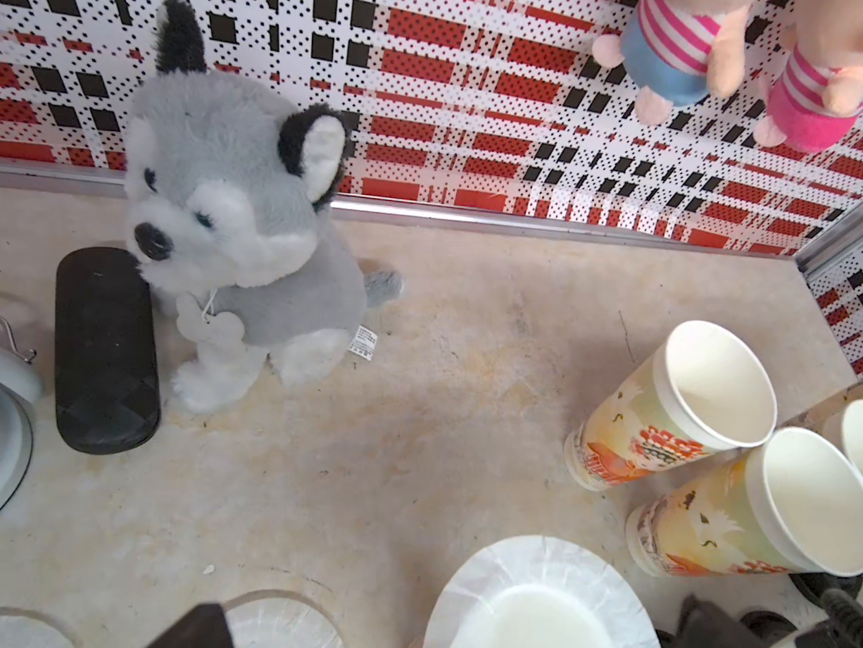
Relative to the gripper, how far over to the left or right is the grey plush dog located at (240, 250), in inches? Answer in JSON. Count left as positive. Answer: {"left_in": 4.7}
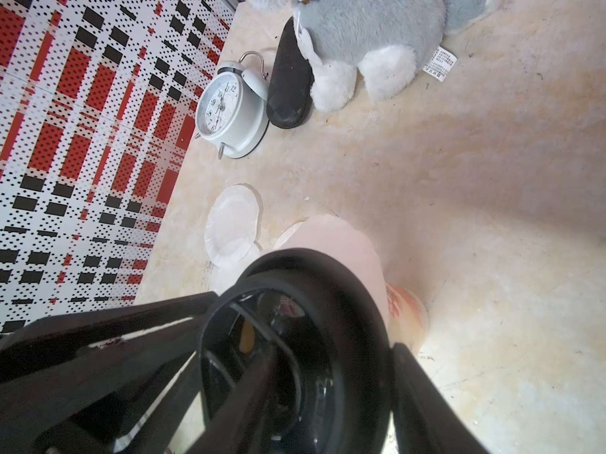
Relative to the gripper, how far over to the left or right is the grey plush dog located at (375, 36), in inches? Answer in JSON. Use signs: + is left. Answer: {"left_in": -1.6}
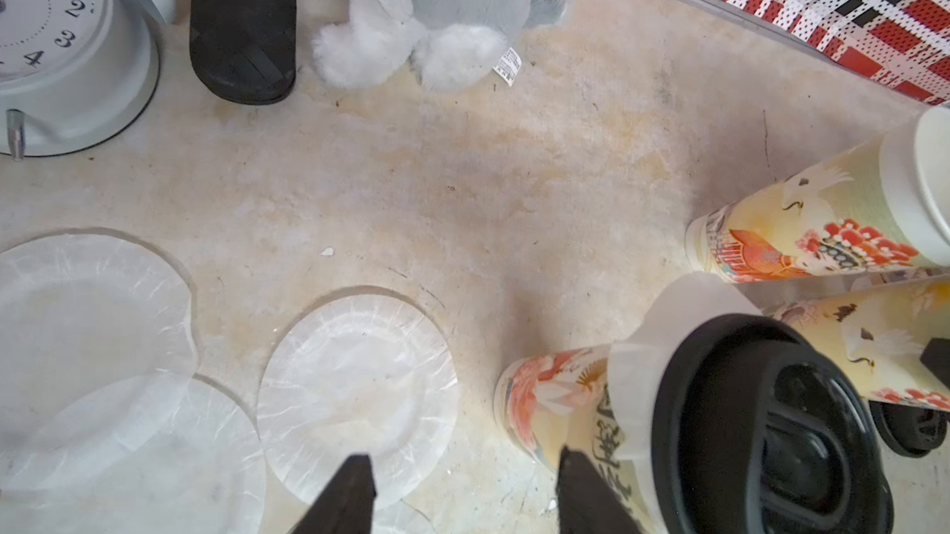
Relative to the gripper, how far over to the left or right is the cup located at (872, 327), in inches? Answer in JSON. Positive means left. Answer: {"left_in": -10.5}
